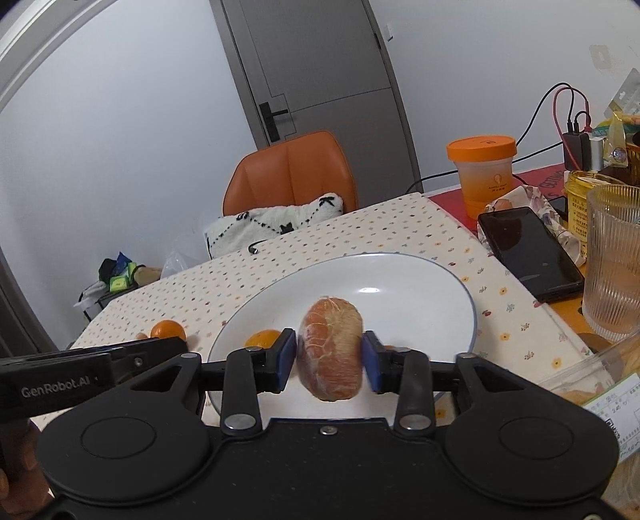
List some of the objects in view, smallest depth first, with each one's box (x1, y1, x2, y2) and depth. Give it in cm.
- white patterned cloth: [74, 194, 590, 382]; 19.0 cm
- yellow jar: [565, 171, 624, 258]; 21.5 cm
- orange fruit: [244, 330, 281, 349]; 22.3 cm
- white plate: [208, 253, 476, 426]; 24.5 cm
- black smartphone: [478, 207, 584, 302]; 27.8 cm
- orange fruit: [150, 320, 186, 342]; 29.5 cm
- white patterned cloth: [477, 185, 586, 267]; 32.0 cm
- clear plastic container: [447, 136, 517, 220]; 33.3 cm
- black smartphone: [549, 196, 568, 221]; 33.6 cm
- white patterned cloth: [205, 193, 343, 259]; 90.7 cm
- orange leather chair: [223, 131, 358, 216]; 94.9 cm
- gray door: [222, 0, 419, 206]; 141.9 cm

